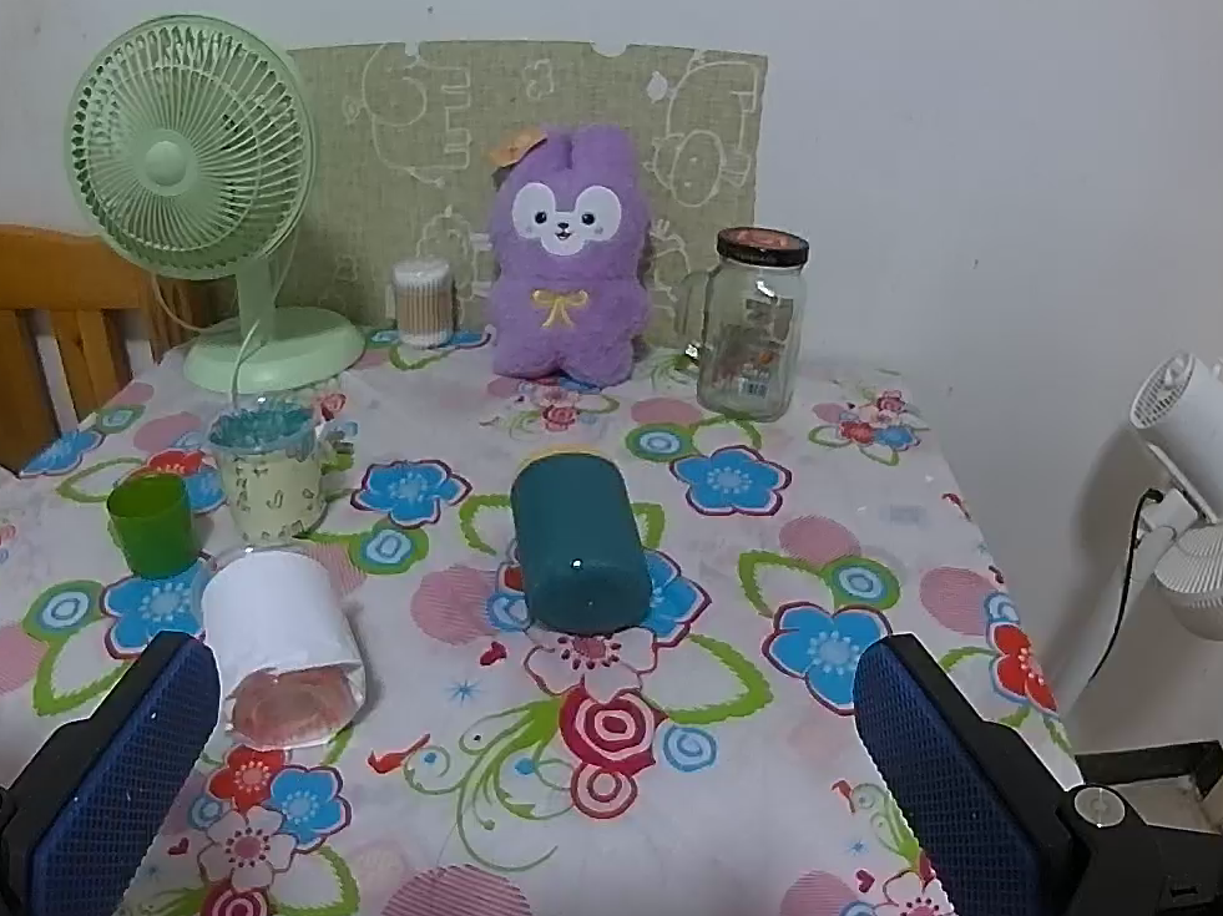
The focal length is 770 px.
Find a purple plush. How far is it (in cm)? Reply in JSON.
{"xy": [571, 221], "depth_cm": 62.0}
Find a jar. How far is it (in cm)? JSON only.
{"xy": [743, 305], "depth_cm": 55.9}
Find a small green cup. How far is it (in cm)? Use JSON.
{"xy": [148, 507], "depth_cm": 42.7}
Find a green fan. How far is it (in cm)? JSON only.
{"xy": [190, 120], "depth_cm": 49.1}
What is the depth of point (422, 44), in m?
0.644
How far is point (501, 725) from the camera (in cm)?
33.2
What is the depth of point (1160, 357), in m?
0.635
